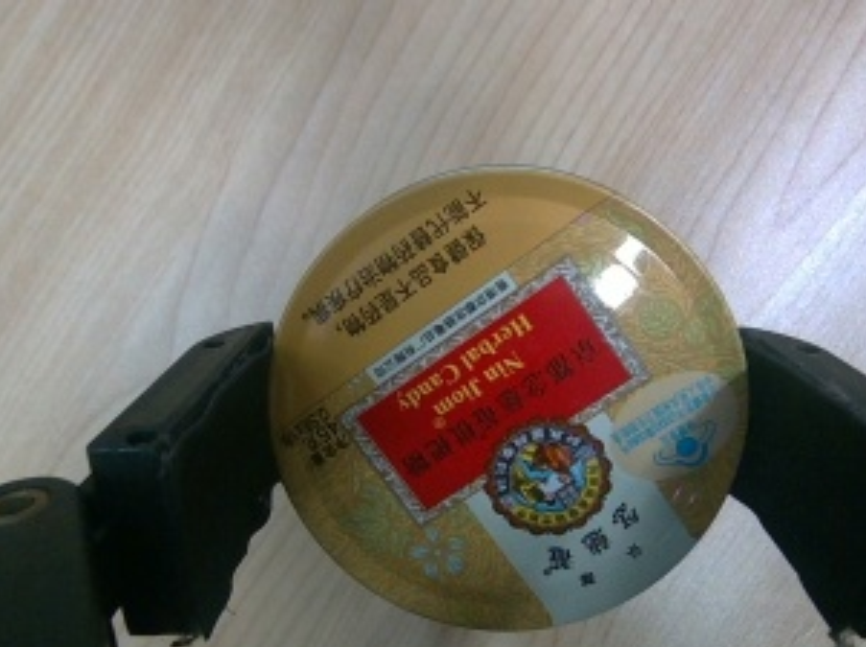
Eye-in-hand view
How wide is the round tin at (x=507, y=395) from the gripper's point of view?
Maybe 68 millimeters.
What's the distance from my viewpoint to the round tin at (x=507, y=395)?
The depth is 86 millimeters.
